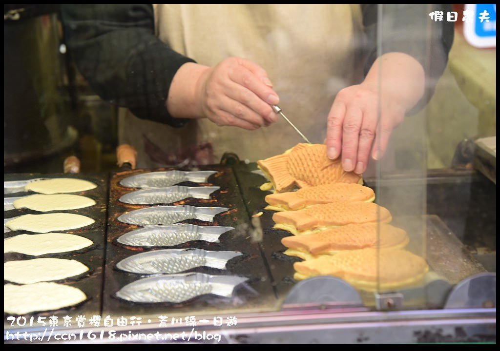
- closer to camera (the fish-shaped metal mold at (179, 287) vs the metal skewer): The fish-shaped metal mold.
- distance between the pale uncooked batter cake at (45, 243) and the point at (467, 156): 504 millimetres.
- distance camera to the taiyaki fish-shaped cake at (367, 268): 913 millimetres.
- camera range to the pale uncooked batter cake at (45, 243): 1040 millimetres.
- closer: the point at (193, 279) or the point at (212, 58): The point at (193, 279).
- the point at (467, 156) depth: 911 millimetres.
